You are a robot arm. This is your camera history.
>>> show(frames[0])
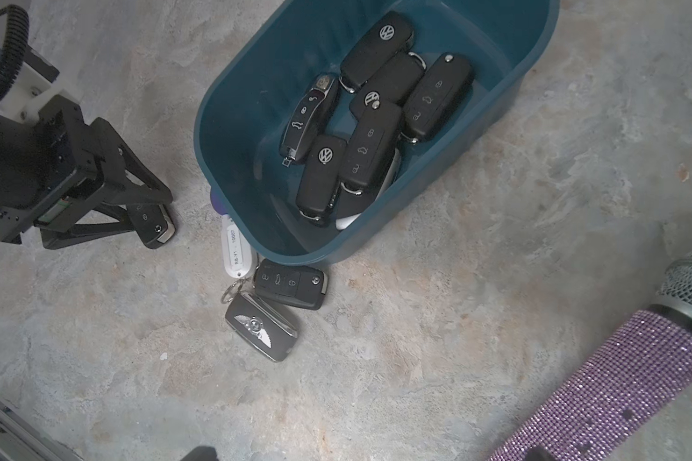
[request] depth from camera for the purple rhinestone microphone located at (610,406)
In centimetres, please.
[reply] approx. 18 cm
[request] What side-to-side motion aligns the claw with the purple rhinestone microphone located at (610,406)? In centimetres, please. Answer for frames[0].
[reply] 14 cm to the right
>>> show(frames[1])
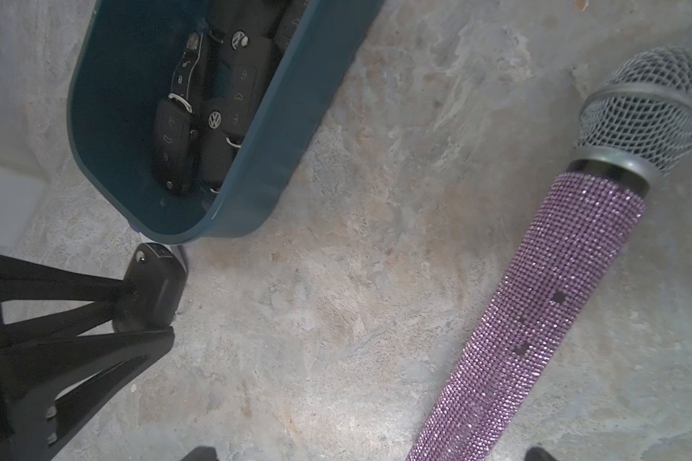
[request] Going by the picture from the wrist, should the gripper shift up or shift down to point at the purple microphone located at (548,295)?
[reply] up
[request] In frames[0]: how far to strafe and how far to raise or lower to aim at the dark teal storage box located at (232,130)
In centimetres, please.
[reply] 12 cm to the left / 7 cm up
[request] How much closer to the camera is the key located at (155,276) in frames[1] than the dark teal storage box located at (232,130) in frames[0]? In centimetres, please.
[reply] 7 cm
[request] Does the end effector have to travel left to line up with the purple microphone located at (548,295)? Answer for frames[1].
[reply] no
